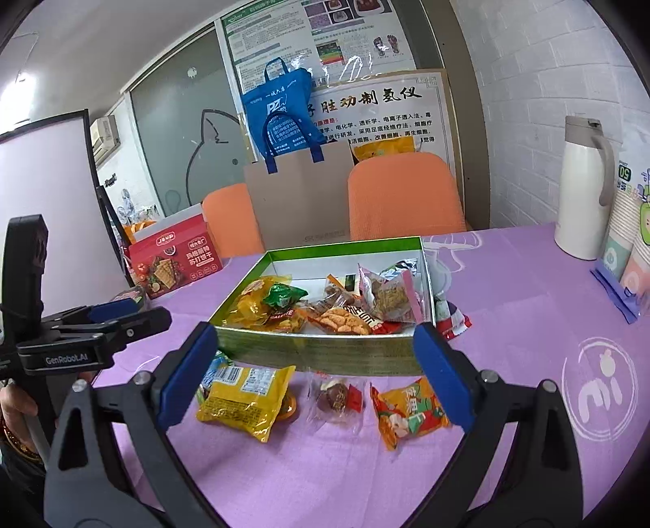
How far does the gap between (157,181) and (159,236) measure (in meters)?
1.18

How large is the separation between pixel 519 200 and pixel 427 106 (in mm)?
529

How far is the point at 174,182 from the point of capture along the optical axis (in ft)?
4.53

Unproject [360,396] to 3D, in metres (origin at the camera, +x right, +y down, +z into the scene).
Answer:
(0.049, 0.147, 0.227)

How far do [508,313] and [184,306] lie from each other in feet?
1.97

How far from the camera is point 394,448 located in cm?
15.2

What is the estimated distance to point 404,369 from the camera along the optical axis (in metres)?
0.23

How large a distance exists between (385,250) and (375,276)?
0.11 meters

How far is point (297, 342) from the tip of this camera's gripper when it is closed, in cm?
13.8

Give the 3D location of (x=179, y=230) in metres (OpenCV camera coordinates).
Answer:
(-0.341, -0.062, 0.566)

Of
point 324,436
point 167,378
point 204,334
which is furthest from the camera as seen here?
point 324,436

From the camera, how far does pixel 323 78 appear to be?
87.5 cm

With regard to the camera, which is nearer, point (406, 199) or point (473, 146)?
point (406, 199)

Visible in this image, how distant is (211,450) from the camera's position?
195mm

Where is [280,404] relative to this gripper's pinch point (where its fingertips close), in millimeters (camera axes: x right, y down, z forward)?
(-35, 111, 84)

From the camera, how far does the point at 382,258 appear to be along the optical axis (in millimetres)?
404

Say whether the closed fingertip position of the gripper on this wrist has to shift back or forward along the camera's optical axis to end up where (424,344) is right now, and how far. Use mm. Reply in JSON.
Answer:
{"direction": "back", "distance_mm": 32}

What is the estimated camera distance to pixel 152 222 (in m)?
1.61

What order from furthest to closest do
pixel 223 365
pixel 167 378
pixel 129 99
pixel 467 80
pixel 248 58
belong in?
pixel 129 99
pixel 248 58
pixel 467 80
pixel 223 365
pixel 167 378

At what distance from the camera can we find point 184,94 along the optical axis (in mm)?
1067

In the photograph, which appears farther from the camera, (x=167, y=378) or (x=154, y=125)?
(x=154, y=125)

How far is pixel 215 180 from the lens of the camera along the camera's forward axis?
130.8cm

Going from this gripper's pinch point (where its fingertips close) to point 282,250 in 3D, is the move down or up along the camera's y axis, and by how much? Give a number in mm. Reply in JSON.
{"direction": "up", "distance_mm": 45}

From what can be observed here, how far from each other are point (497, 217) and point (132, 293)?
4.387 ft

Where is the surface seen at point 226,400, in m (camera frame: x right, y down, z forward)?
(-0.093, 0.154, 0.222)

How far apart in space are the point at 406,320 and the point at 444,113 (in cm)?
96.3
